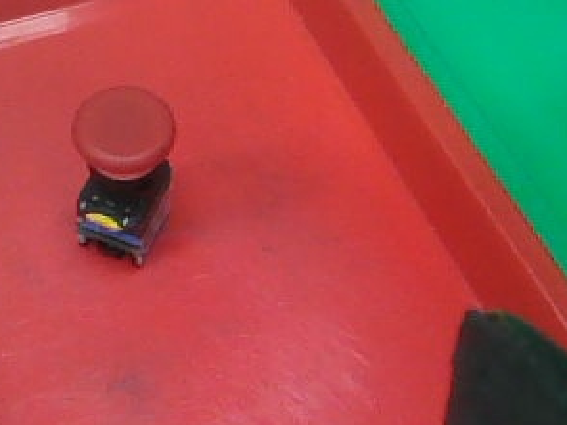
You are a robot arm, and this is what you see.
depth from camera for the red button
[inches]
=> 13.5in
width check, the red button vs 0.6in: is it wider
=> yes
